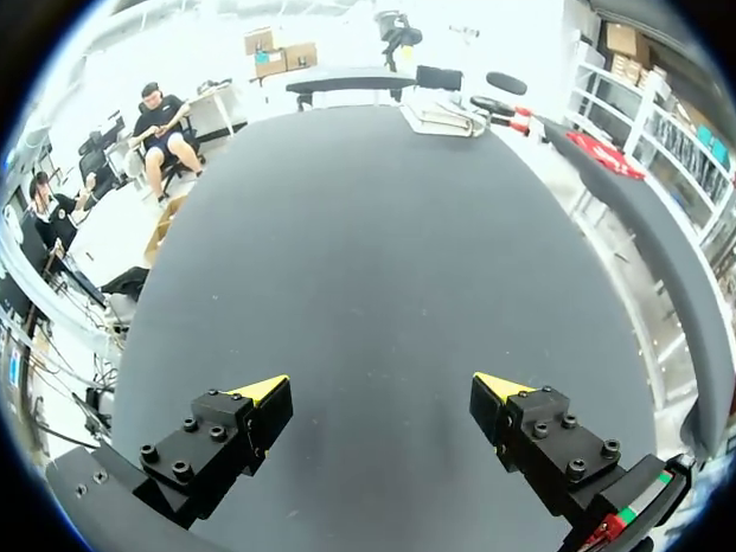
The range offset of the spot at pixel x=381, y=370 beyond the spot at pixel x=341, y=467 is 4.9 cm.
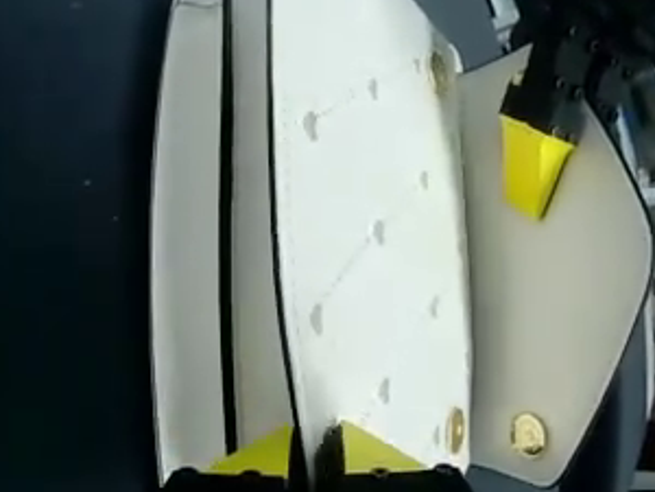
The range offset of the spot at pixel x=446, y=243 beyond the spot at pixel x=356, y=280 is 5.3 cm.
